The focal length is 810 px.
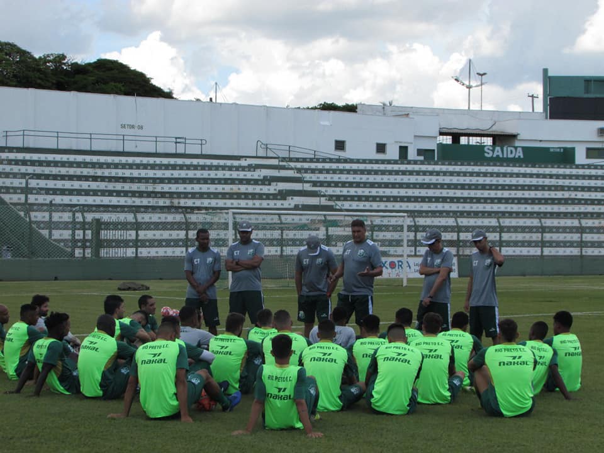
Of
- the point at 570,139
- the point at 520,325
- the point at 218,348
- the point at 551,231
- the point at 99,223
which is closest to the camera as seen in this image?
the point at 218,348

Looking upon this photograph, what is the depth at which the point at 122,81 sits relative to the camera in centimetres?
6669

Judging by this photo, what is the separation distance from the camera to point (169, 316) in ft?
25.8

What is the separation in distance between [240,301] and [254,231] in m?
16.7

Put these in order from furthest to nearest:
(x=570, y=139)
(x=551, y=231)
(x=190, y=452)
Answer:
(x=570, y=139)
(x=551, y=231)
(x=190, y=452)

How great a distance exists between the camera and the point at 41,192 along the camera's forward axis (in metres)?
36.4

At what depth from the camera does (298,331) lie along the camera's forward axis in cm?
1426

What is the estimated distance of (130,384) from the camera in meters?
7.47

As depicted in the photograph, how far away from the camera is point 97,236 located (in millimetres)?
30422

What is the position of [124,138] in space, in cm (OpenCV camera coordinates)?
(-977, -484, 4456)

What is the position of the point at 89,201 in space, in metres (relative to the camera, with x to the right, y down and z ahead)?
(-9.79, -1.14, 37.12)

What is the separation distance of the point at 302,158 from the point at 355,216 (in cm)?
1700

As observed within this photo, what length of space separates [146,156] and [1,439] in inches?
1423

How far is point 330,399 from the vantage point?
7.93m

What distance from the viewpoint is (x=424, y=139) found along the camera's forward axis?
54.5 m

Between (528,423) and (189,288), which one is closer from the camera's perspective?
(528,423)

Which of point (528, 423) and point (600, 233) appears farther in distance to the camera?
point (600, 233)

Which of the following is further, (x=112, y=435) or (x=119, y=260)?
(x=119, y=260)

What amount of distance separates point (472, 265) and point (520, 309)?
26.5 feet

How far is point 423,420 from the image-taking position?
7520 mm

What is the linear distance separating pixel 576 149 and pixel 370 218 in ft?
114

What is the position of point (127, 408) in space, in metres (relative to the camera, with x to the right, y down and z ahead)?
(-1.62, 1.69, 7.50)

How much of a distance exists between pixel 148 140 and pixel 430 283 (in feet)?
116
